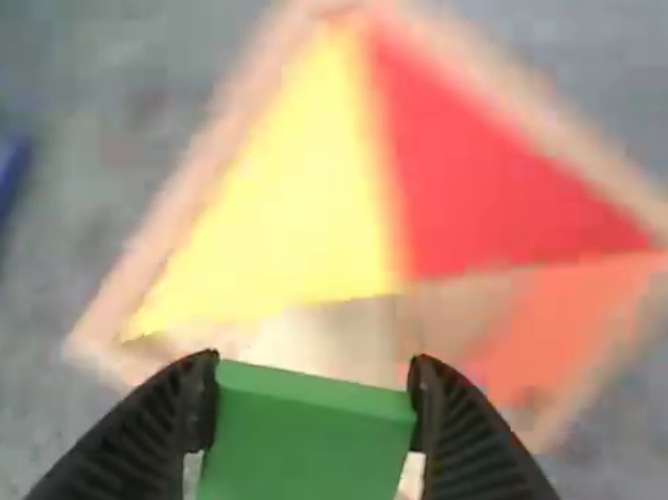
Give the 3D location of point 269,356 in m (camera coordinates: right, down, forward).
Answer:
(-0.017, 0.029, 0.172)

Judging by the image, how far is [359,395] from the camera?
4.95 inches

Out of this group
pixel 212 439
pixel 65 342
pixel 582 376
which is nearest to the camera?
pixel 212 439

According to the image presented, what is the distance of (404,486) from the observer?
18.5cm

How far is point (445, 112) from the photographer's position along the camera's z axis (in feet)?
0.542

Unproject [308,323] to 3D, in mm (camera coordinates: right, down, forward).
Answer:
(-7, 20, 172)

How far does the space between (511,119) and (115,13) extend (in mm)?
102

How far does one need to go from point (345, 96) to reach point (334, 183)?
22 millimetres

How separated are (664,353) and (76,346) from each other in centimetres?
16.5

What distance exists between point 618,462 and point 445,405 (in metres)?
0.111

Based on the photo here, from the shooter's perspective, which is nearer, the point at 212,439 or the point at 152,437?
the point at 152,437

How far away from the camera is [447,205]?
16.9 cm

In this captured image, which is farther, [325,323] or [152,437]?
[325,323]

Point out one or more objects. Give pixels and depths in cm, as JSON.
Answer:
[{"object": "orange triangle", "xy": [562, 316], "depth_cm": 17.8}, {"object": "yellow triangle", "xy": [292, 222], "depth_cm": 16.4}, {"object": "red triangle", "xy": [477, 186], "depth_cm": 16.9}, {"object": "square wooden tray", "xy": [129, 312], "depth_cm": 16.0}]

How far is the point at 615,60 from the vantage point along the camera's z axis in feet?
0.584

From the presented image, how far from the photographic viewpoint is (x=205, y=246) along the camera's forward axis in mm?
161

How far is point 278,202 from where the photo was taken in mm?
162

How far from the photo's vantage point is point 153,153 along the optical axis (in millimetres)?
164
